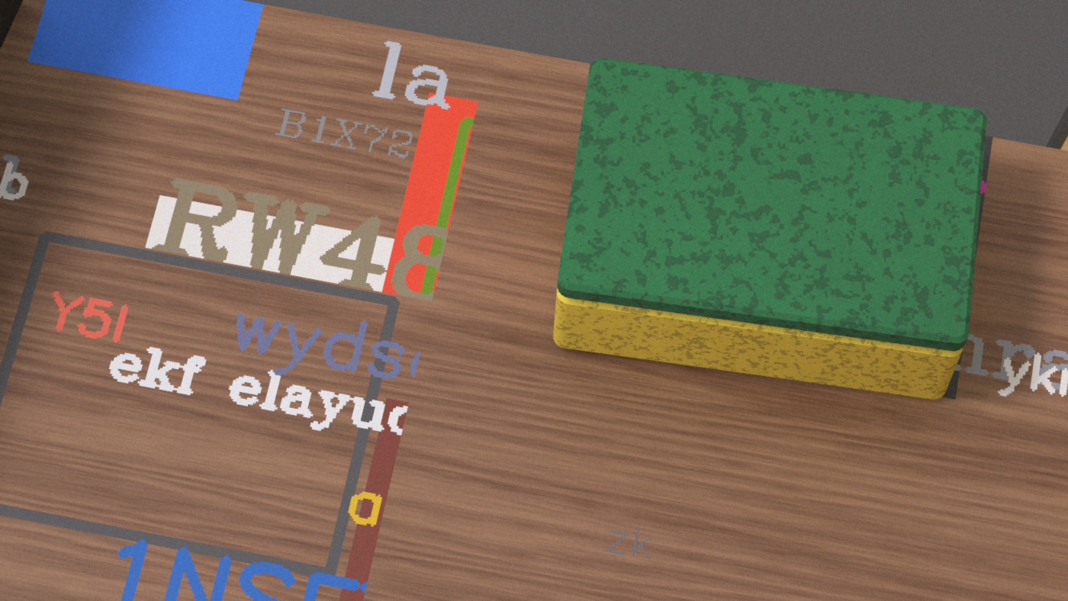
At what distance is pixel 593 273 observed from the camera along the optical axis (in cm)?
58.4

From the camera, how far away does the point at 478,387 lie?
23.94 inches

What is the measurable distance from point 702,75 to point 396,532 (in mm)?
117

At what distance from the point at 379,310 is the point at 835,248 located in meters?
0.101

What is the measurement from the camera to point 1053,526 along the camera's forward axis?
598 mm

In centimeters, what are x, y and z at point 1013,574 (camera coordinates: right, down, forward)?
(10.0, 5.7, 59.4)

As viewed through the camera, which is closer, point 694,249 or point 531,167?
point 694,249

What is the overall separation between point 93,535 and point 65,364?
4.0cm

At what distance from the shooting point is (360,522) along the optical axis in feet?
1.951

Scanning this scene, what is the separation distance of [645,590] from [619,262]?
6.9 centimetres

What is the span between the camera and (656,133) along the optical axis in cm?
59.8

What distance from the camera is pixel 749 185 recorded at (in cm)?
59.3

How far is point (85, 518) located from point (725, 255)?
0.473 feet

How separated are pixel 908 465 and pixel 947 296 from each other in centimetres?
4.1

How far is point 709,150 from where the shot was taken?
597 millimetres

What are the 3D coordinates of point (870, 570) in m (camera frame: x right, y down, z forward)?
(0.070, 0.056, 0.593)

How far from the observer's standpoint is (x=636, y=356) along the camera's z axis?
1.998 feet

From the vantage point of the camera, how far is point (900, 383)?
0.602 metres

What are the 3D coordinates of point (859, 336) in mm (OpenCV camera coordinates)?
(67, 7, 584)
